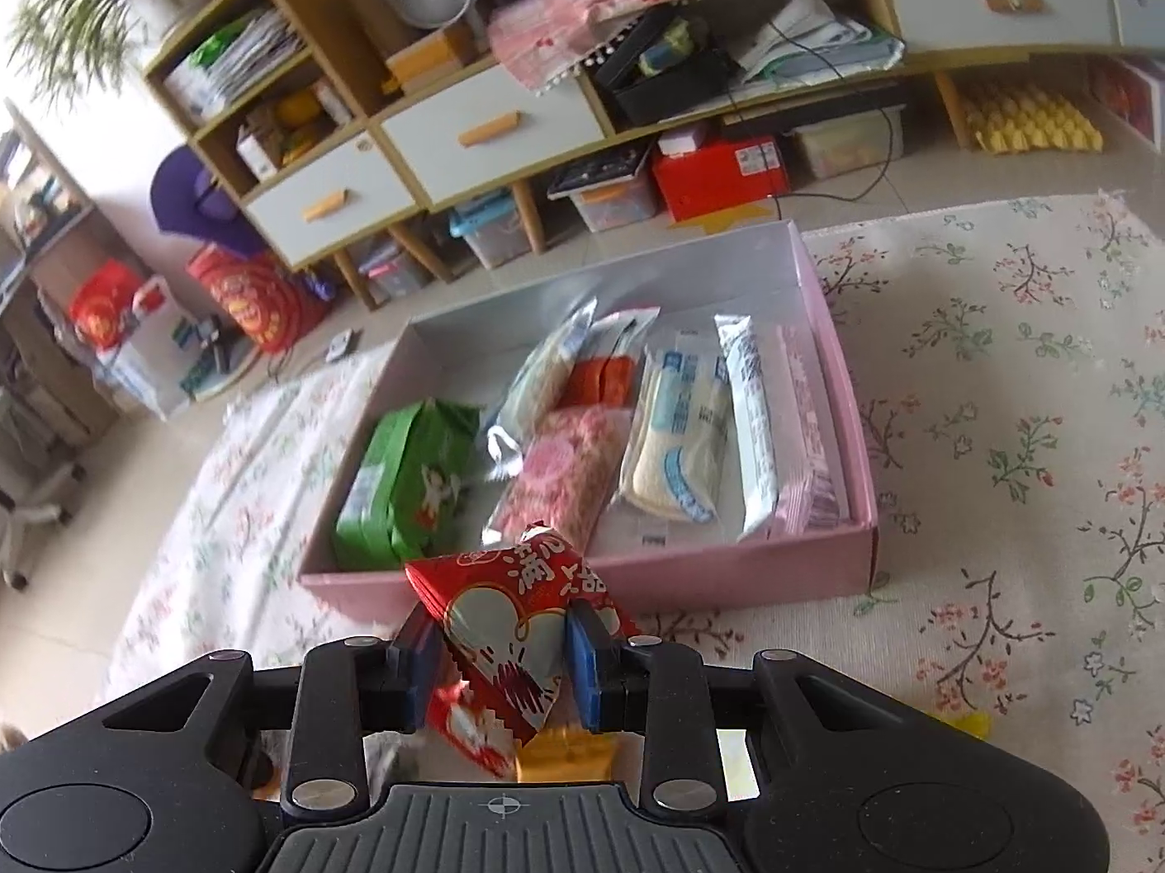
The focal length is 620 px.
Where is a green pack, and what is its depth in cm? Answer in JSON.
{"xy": [401, 502], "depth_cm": 28.0}
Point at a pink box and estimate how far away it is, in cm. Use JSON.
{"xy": [465, 352], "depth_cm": 39.2}
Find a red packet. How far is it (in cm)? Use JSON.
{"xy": [497, 602], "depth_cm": 12.5}
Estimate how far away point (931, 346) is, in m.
0.240
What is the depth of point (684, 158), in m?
0.907
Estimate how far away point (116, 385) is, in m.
1.760
